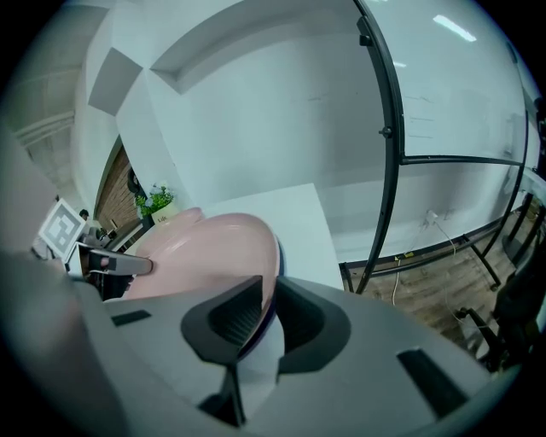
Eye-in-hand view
the depth at the spot at (300, 110)? -> About 42.2 centimeters
Check if the spot at (223, 115) is closer to camera than the spot at (235, 179). Return a boolean. -> True
Need depth of the spot at (278, 98) from the camera. -> About 41.1 centimeters
Camera-to-spot at (172, 265) range? -> About 18.7 centimeters
Need the camera-distance difference: the spot at (249, 132) minus the spot at (264, 224). -> About 34.8 centimeters
